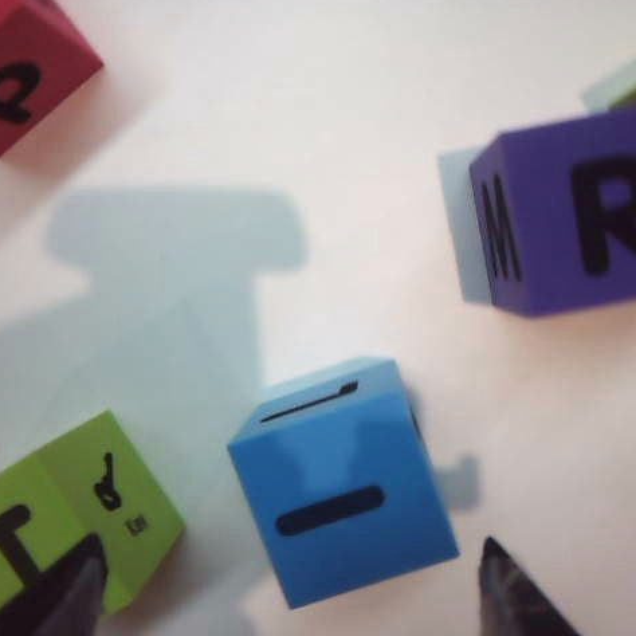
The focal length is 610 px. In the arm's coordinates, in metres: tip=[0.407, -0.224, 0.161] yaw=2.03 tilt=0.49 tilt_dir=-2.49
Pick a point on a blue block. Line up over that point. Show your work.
Blue block: at (329, 458)
Where the gripper would land: (338, 449)
Offset right in the picture ≈ -0.002 m
Offset up in the picture ≈ -0.002 m
Picture right, in the arm's axes = (cos(yaw), sin(yaw)) = (cos(2.03), sin(2.03)) = (-0.443, 0.896)
Picture up, in the arm's axes = (-sin(yaw), cos(yaw)) = (-0.896, -0.443)
Move = offset right × picture right + offset up × picture up = -0.002 × (-0.443, 0.896) + (-0.002) × (-0.896, -0.443) = (0.003, -0.001) m
New position = tip + move = (0.407, -0.224) + (0.003, -0.001) = (0.410, -0.225) m
Length of the move = √(0.003² + (-0.001)²) = 0.003 m
Already lined up (within 0.02 m)? 0.003 < 0.02, so yes
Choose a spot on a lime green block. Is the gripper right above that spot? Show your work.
Lime green block: at (85, 482)
Where the gripper would land: (338, 449)
Offset right in the picture ≈ -0.077 m
Offset up in the picture ≈ -0.016 m
Picture right, in the arm's axes = (cos(yaw), sin(yaw)) = (cos(2.03), sin(2.03)) = (-0.443, 0.896)
Picture up, in the arm's axes = (-sin(yaw), cos(yaw)) = (-0.896, -0.443)
Move = offset right × picture right + offset up × picture up = -0.077 × (-0.443, 0.896) + (-0.016) × (-0.896, -0.443) = (0.048, -0.062) m
New position = tip + move = (0.407, -0.224) + (0.048, -0.062) = (0.455, -0.286) m
Length of the move = √(0.048² + (-0.062)²) = 0.078 m
Lined up (within 0.02 m)? 0.078 ≥ 0.02, so no
